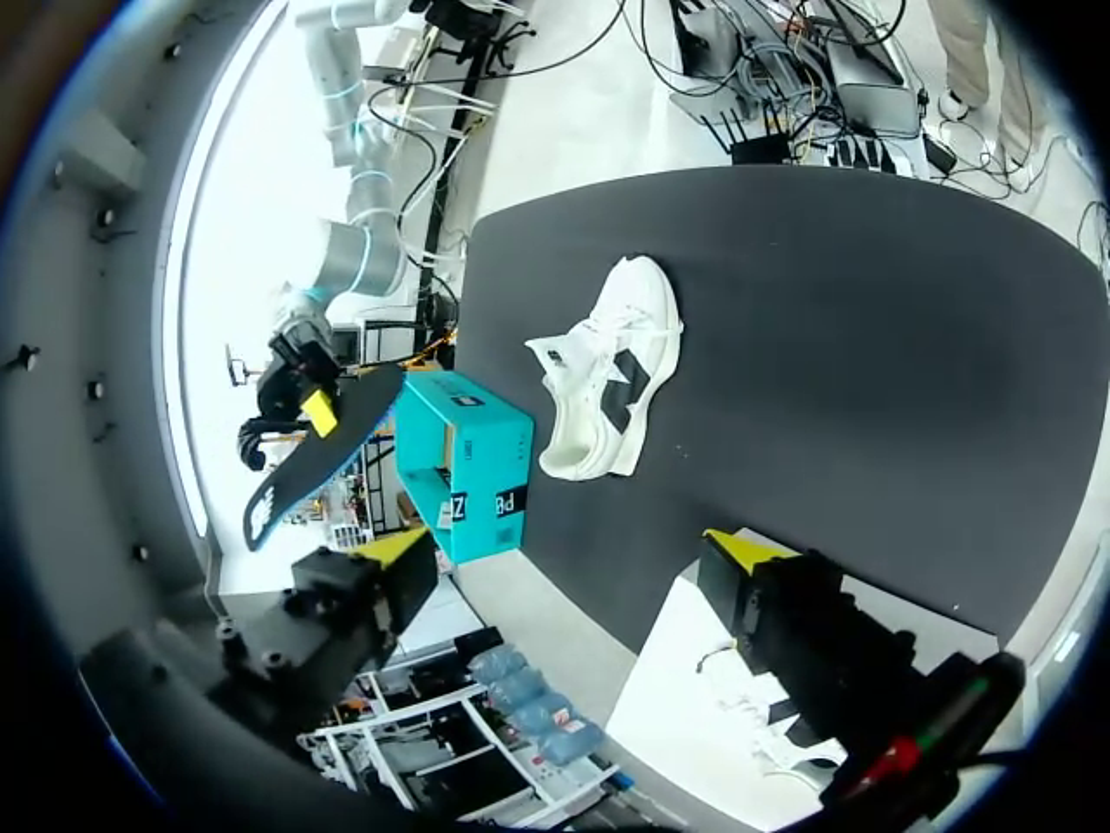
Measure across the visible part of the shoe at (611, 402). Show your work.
Physical size ~ 23.1 cm
Edge pixels: (600, 296), (620, 474)
Apparent size = sqrt((620 - 600)**2 + (474 - 296)**2) = 179 px
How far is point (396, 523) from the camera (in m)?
3.53
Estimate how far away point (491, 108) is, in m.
2.30
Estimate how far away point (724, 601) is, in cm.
8.2
